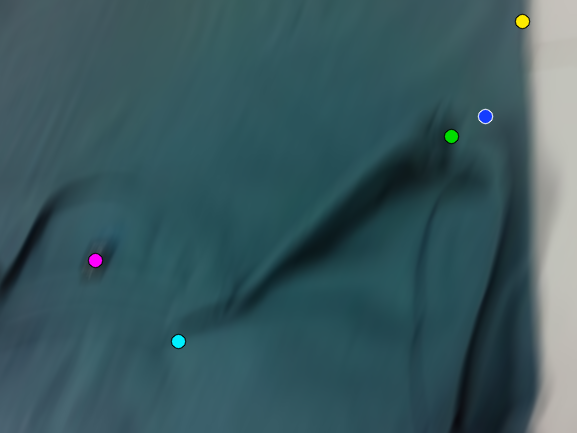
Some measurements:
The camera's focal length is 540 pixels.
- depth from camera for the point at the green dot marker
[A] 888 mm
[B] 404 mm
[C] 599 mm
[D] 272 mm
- [D] 272 mm
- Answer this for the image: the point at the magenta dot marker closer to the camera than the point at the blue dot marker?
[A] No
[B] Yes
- [A] No
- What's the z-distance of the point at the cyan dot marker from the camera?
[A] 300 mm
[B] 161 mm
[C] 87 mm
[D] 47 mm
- [A] 300 mm
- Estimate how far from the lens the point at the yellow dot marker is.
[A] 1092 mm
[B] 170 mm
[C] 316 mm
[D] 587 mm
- [C] 316 mm
